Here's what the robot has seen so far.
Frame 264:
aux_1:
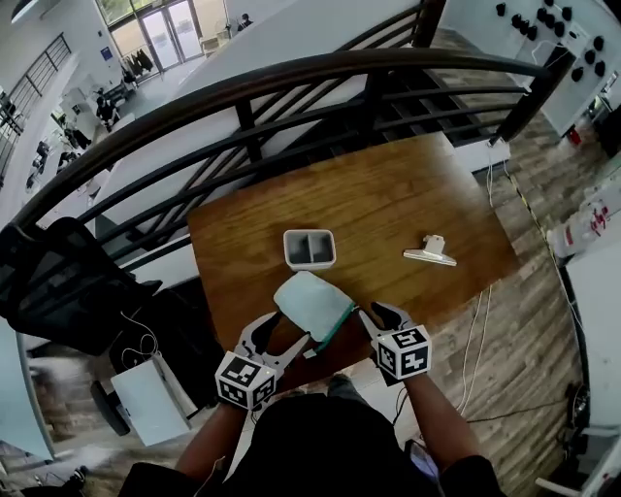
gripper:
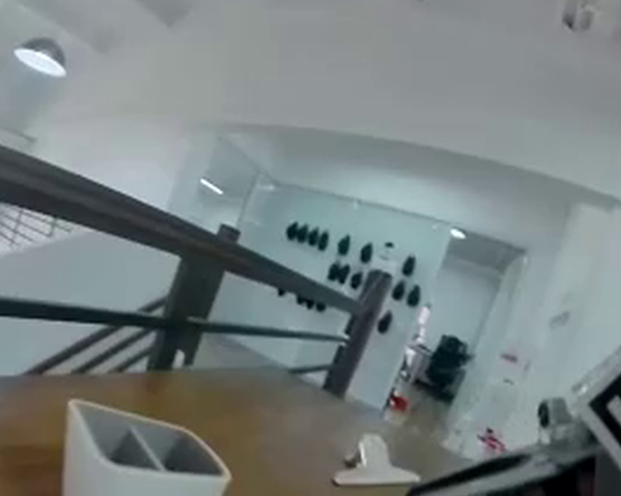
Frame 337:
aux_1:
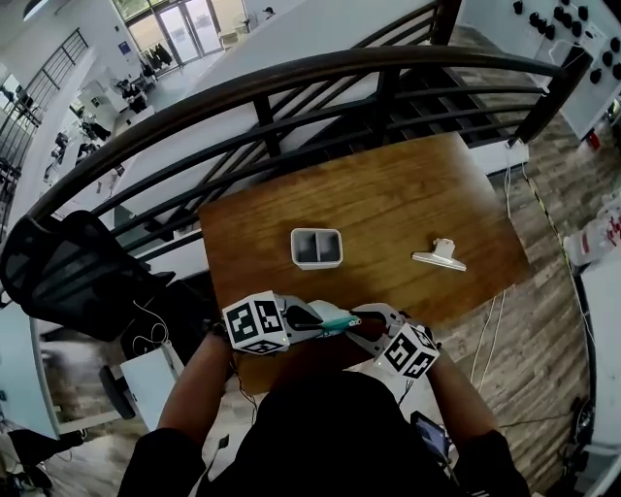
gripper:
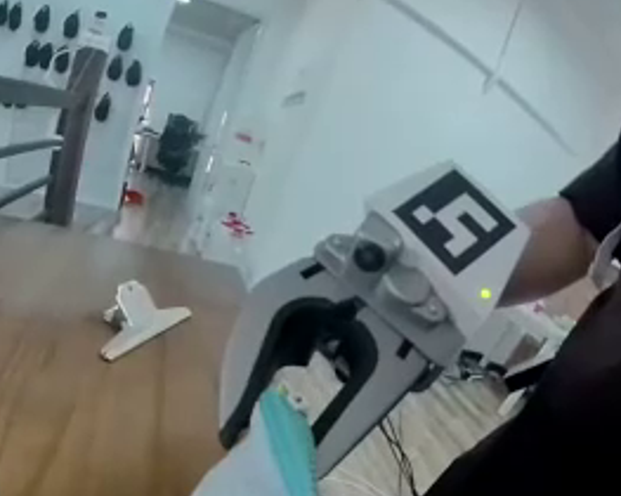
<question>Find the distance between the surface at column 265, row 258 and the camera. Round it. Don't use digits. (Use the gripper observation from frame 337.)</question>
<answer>seven feet</answer>
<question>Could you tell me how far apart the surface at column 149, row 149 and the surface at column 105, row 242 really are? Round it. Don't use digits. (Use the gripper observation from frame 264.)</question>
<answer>seven feet</answer>
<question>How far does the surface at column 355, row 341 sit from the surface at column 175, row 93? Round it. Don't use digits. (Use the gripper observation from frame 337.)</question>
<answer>twenty-one feet</answer>
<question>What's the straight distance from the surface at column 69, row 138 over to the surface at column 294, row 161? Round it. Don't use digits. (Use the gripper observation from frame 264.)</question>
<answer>eleven feet</answer>
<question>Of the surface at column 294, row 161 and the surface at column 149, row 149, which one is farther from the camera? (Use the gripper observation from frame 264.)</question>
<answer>the surface at column 294, row 161</answer>
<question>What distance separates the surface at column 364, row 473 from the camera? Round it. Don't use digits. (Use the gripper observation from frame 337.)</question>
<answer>four feet</answer>
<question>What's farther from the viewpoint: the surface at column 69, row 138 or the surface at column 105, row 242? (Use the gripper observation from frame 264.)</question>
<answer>the surface at column 69, row 138</answer>
